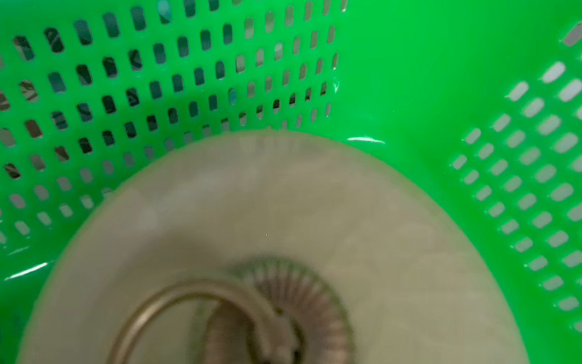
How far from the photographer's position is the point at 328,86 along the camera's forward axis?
0.532 feet

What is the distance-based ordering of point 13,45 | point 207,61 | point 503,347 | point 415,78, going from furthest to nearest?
point 415,78 > point 207,61 > point 13,45 > point 503,347

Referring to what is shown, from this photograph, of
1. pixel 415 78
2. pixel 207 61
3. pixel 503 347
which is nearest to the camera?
pixel 503 347

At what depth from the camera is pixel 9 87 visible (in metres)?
0.100

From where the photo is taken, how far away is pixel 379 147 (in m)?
0.186

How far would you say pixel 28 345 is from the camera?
0.060 metres

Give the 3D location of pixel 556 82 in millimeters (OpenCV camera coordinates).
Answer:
(84, -30, 132)

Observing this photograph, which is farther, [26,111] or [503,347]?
[26,111]

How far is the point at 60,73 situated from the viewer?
105mm

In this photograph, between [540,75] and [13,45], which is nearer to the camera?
[13,45]

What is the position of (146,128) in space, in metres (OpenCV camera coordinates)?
(-0.049, -0.017, 0.133)

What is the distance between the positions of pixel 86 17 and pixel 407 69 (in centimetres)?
11.7

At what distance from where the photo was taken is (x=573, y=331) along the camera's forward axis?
0.503 ft

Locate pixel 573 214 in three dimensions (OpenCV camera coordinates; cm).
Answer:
(9.3, 0.9, 14.2)

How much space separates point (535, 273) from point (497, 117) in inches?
2.18

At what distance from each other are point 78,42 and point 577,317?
17.9 centimetres

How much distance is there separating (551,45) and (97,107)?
0.142 m

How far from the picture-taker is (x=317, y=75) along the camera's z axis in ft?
0.509

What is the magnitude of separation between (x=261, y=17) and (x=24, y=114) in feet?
0.242

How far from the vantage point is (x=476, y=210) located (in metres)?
0.171

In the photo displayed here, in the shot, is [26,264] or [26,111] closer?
[26,111]

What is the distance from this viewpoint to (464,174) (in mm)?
171

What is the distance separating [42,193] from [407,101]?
0.465ft
